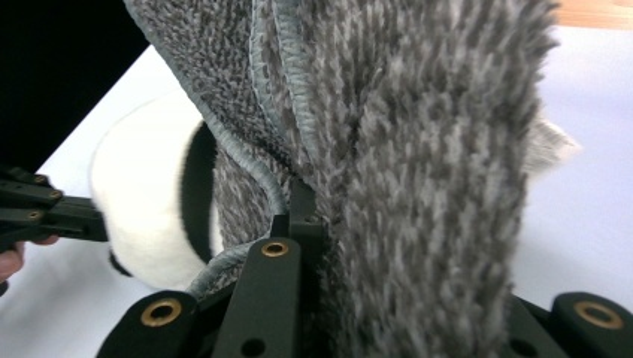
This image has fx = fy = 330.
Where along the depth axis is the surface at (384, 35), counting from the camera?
Roughly 7.0cm from the viewpoint.
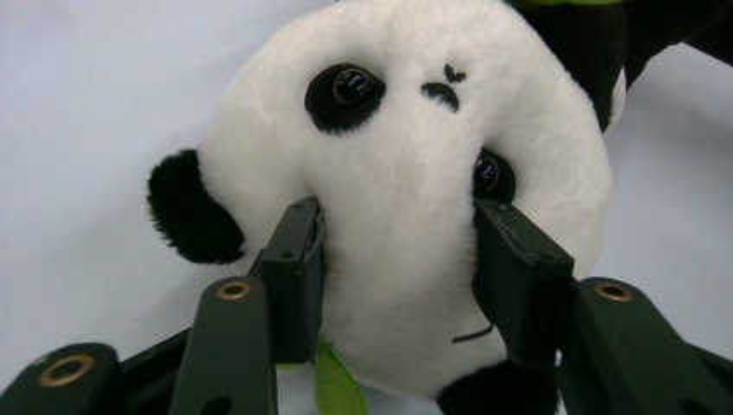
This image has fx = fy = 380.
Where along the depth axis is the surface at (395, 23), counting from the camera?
Roughly 11.4cm from the viewpoint.
